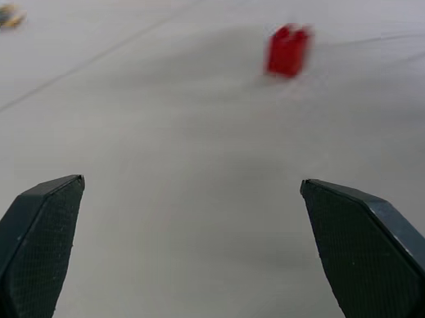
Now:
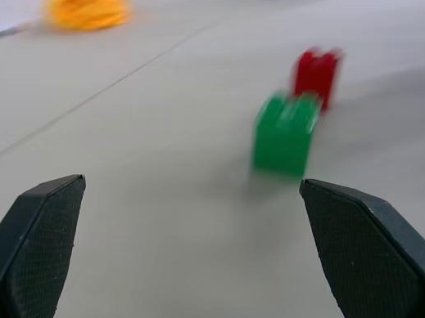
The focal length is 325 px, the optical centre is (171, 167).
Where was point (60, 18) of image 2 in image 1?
out of view
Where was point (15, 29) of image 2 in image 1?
out of view
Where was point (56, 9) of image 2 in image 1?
out of view
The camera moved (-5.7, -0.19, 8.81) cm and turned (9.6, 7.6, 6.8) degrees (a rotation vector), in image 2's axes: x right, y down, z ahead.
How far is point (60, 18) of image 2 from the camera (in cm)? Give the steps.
In image 1: out of view, so can't triangulate
Depth by eye ≈ 61.3 cm
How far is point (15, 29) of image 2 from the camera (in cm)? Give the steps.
In image 1: out of view, so can't triangulate
Depth by eye ≈ 69.8 cm
